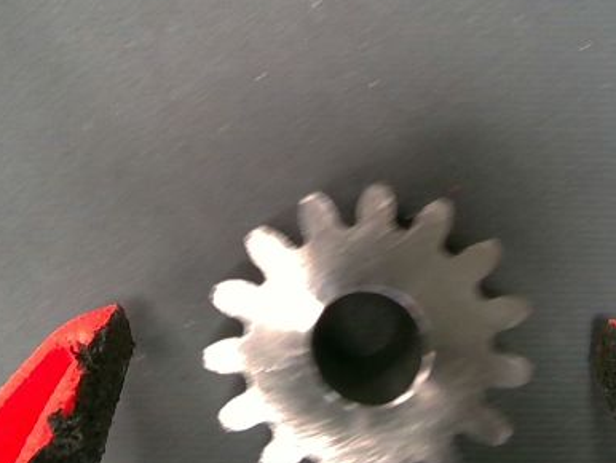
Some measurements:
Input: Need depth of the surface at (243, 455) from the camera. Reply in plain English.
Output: Looking through the camera, the surface at (243, 455) is about 0.105 metres away.
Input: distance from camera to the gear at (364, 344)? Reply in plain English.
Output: From the lens, the gear at (364, 344) is about 0.098 metres away.
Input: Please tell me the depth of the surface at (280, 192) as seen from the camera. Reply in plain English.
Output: In this image, the depth of the surface at (280, 192) is roughly 0.104 metres.
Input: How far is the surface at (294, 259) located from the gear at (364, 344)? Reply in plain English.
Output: Measured point to point, the surface at (294, 259) and the gear at (364, 344) are 0.018 metres apart.
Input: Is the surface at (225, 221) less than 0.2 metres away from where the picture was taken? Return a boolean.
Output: true
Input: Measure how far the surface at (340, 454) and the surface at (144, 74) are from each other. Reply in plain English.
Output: A string stretched from the surface at (340, 454) to the surface at (144, 74) would measure 0.069 metres.
